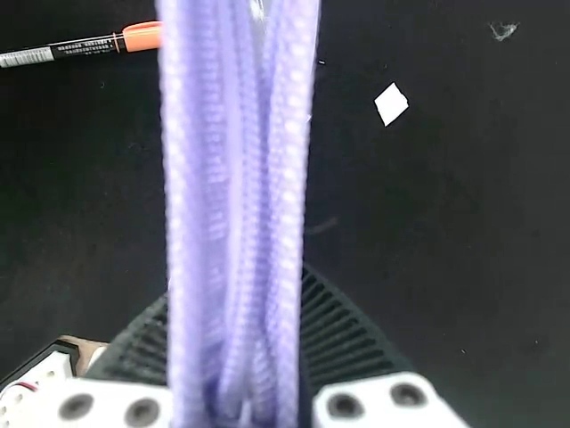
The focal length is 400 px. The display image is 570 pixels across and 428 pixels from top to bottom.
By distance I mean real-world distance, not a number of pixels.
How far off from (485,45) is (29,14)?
31.6cm

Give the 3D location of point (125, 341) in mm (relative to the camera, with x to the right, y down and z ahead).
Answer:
(-35, 30, 92)

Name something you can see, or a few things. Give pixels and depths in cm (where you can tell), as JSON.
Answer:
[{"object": "orange marker", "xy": [90, 43], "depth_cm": 24.6}, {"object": "pouch", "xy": [236, 178]}, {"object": "small white scrap", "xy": [391, 102], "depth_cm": 29.6}]

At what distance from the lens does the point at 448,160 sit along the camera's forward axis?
1.019 ft

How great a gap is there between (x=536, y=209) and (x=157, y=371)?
0.346 meters

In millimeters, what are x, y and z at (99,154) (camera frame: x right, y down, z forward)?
(-113, -34, 253)

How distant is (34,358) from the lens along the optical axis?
0.821 feet

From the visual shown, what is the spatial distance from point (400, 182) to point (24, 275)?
0.855 ft

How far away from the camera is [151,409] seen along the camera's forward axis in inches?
2.97

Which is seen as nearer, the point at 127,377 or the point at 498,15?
the point at 127,377

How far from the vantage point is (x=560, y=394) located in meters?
0.356

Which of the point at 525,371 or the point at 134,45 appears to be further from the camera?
the point at 525,371

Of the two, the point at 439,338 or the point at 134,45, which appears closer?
the point at 134,45

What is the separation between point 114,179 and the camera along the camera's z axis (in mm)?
256

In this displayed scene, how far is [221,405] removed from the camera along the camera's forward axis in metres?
0.091

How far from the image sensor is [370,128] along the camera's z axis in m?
0.293

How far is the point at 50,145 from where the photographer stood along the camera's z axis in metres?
0.246

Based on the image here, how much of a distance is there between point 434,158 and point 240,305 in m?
0.257
